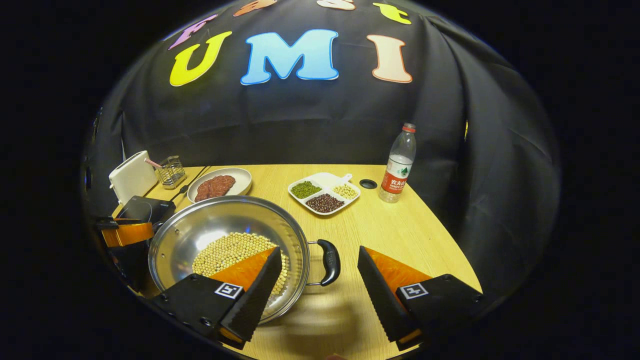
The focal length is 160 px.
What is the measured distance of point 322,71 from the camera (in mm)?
436

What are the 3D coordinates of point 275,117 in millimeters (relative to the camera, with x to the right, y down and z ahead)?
(-169, -279, 533)

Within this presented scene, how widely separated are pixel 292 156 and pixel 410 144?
17.35 inches

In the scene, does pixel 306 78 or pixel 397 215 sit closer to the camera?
pixel 397 215

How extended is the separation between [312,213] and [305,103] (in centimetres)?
43.3

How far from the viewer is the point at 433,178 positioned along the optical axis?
26.25 inches

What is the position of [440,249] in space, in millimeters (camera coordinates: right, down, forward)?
(260, 162, 249)

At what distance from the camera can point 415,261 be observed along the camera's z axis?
23.7 cm

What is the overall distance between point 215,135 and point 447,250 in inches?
34.41

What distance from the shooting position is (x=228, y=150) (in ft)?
1.919

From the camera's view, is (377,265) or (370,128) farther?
(370,128)

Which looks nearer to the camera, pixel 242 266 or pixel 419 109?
pixel 242 266

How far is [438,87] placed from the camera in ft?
1.389

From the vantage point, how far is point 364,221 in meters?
0.348

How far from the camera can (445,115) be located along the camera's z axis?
0.503m

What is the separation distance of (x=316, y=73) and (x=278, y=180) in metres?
0.451

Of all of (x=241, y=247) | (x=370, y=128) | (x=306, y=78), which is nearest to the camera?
(x=241, y=247)

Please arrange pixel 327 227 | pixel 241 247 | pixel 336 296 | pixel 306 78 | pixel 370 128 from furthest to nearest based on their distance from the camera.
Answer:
pixel 370 128 → pixel 306 78 → pixel 327 227 → pixel 241 247 → pixel 336 296

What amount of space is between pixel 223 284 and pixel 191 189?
0.457 meters

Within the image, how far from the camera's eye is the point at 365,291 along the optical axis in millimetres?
193

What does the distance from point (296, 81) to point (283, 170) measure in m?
0.378

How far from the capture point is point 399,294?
0.062 metres

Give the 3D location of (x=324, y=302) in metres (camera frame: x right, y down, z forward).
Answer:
(0.005, 0.201, 0.179)
